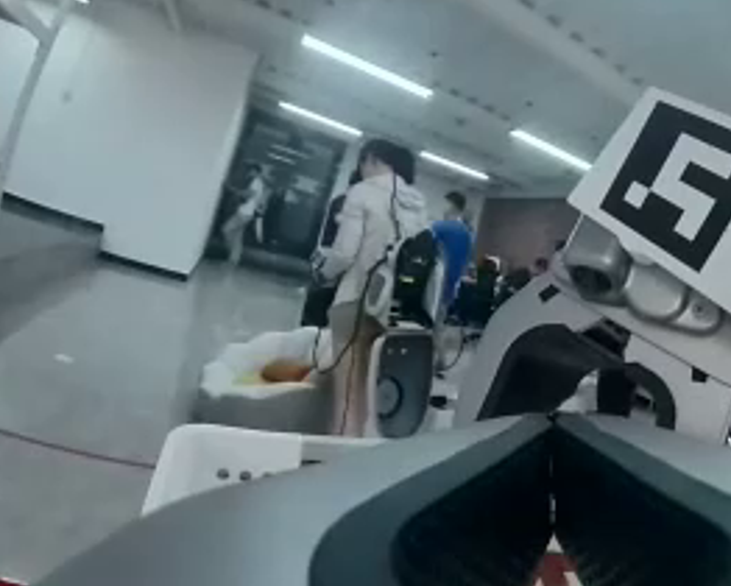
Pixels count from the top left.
What's the distance to the surface at (456, 20) from the camera position?
Answer:
2.96 m
How far back from the lens is the surface at (729, 68)?
Answer:
1.93 m
How far would I have to move to get from the surface at (718, 40) to the surface at (216, 23) in a straight line?
Answer:
5.30 m
I want to know how far the surface at (729, 68) is from the surface at (570, 85).
Answer:
1.54 m
The surface at (564, 140) or the surface at (718, 40), farther from camera?
Answer:
The surface at (564, 140)
